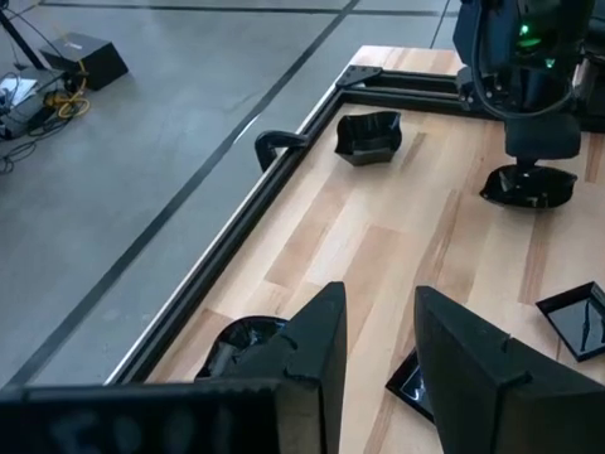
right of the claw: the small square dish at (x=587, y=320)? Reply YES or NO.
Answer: YES.
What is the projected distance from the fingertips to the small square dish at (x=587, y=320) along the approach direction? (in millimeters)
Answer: Roughly 220 mm.
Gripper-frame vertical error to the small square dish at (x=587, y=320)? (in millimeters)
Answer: Down by 146 mm.
